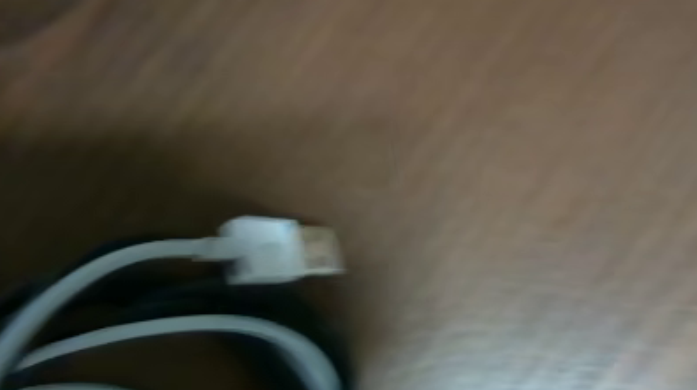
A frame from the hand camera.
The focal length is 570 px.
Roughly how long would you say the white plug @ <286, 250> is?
I'd put the white plug @ <286, 250> at 1.0 inches.
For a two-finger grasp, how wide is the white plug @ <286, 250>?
About 0.6 inches, judging by the image.
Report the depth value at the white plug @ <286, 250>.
Roughly 5.2 inches.
